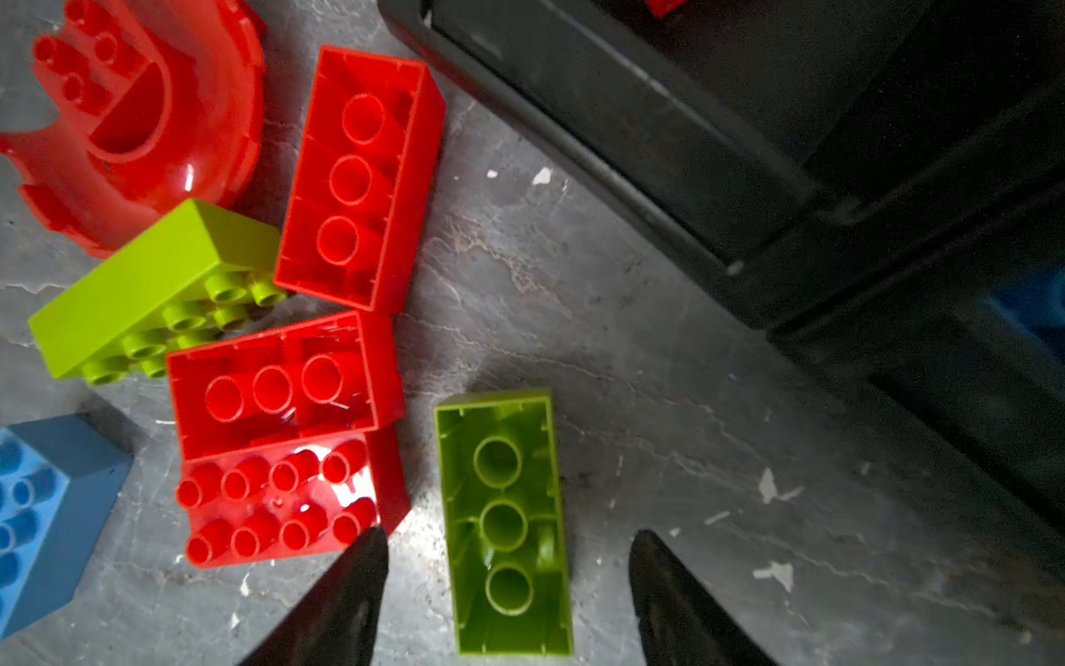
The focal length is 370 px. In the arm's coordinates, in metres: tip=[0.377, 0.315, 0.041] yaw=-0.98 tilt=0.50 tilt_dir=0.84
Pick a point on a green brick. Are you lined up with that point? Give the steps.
Green brick: at (493, 428)
Going straight down, the gripper lands at: (508, 536)
Error right in the image ≈ -0.004 m
Error up in the image ≈ 0.026 m
Image right, in the arm's axes = (cos(yaw), sin(yaw)) = (cos(-0.98), sin(-0.98)) = (0.557, -0.830)
Image up, in the arm's axes = (-sin(yaw), cos(yaw)) = (0.830, 0.557)
Move = error right × image right + error up × image up = -0.004 × (0.557, -0.830) + 0.026 × (0.830, 0.557) = (0.019, 0.018) m
Goal = tip + move = (0.377, 0.315) + (0.019, 0.018) = (0.396, 0.333) m
Distance to move = √(0.019² + 0.018²) = 0.026 m
Lined up (within 0.02 m)? 0.026 ≥ 0.02, so no
